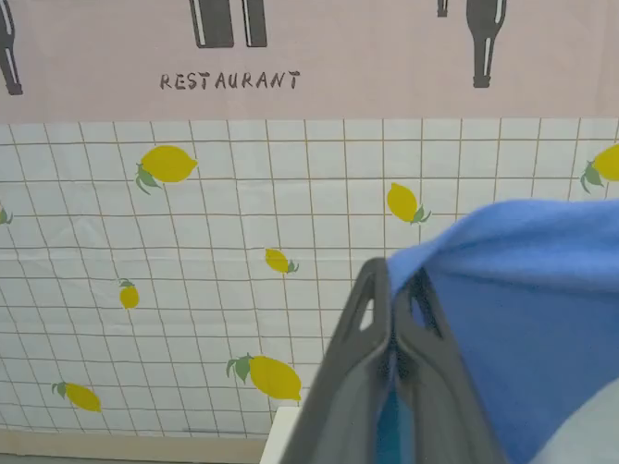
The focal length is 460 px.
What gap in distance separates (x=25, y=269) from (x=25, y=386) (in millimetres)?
249

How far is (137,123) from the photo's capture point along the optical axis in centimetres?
63.7

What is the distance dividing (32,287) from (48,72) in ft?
1.112

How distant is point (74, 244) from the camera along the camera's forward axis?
0.727 meters

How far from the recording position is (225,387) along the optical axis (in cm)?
79.4

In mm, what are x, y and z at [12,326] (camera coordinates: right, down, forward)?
(-487, 157, 809)

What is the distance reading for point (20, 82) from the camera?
2.104ft

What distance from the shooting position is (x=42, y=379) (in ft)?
2.786

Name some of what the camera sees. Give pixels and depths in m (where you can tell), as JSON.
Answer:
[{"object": "garment", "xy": [618, 266]}, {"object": "panel", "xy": [247, 201], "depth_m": 0.655}]

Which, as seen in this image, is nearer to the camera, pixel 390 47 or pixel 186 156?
pixel 390 47

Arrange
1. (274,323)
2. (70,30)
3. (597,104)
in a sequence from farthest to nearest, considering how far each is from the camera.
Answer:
(274,323), (70,30), (597,104)

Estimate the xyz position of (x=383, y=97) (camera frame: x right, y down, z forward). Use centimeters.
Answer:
(9.2, -17.1, 57.3)

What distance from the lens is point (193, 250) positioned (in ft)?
2.293

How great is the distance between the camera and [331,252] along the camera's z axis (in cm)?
66.5

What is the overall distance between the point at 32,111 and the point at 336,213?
16.68 inches

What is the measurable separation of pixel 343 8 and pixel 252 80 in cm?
14.3

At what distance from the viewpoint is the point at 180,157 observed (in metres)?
0.646

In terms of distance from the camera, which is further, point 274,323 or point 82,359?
point 82,359
